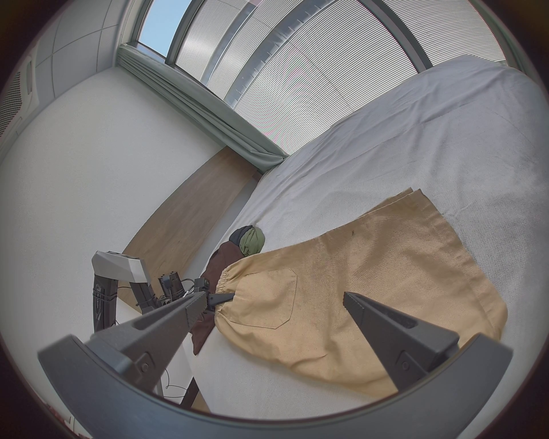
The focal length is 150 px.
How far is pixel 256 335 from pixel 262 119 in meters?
1.37

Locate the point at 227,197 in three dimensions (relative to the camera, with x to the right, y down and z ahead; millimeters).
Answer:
(-381, -182, 1179)

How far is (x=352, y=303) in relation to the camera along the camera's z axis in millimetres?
80

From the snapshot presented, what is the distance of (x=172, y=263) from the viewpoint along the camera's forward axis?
2.613ft

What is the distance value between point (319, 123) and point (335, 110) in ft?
0.52

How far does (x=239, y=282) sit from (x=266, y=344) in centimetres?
16.1

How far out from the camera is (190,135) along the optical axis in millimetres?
1155

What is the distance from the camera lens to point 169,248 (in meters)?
0.81

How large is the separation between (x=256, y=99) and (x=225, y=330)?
1.40 metres

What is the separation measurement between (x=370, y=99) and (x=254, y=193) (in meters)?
1.12

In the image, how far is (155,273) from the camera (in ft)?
2.36

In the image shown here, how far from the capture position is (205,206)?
1046mm

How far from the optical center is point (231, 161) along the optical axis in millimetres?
1299

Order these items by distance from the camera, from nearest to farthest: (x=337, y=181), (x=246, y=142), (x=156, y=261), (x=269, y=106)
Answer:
(x=337, y=181)
(x=156, y=261)
(x=269, y=106)
(x=246, y=142)

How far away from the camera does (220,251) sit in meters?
0.60

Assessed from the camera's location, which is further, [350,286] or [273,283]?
[273,283]

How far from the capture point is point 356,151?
430 mm

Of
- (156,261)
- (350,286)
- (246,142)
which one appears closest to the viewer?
(350,286)

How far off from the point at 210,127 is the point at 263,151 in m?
0.53

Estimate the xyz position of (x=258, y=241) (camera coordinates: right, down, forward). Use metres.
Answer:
(-0.052, 0.076, 0.512)

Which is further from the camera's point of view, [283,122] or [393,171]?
[283,122]

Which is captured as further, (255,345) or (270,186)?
(270,186)

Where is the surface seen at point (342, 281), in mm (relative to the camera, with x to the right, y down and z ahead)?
(101, 90, 197)
